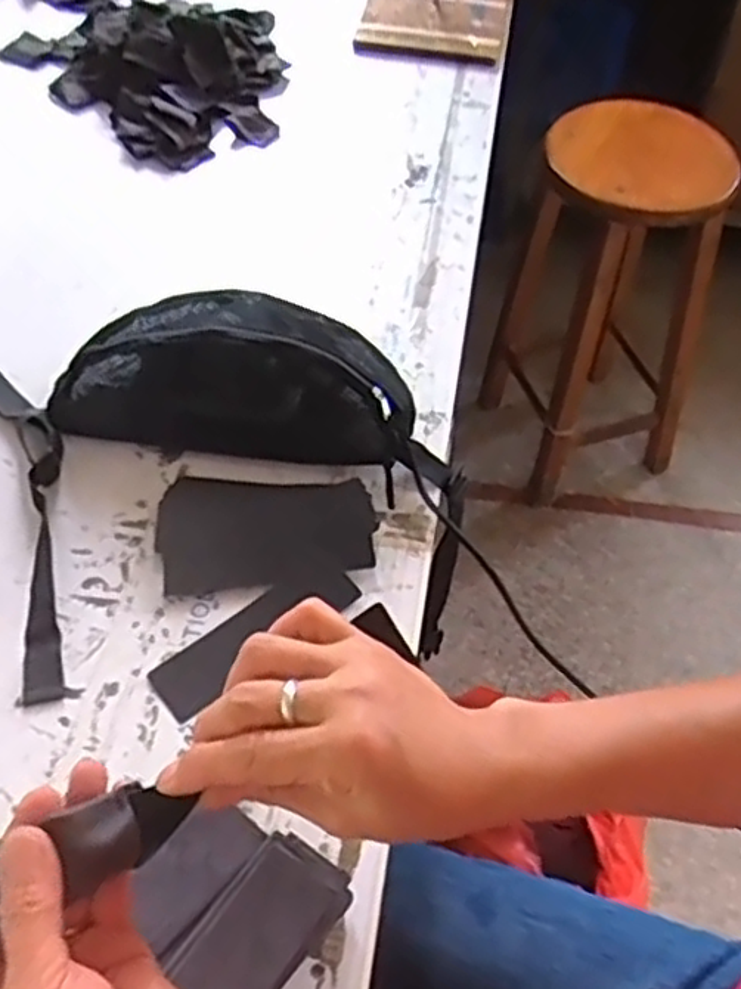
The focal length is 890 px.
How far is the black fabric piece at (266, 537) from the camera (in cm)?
66.0
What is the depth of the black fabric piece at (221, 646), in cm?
61.6
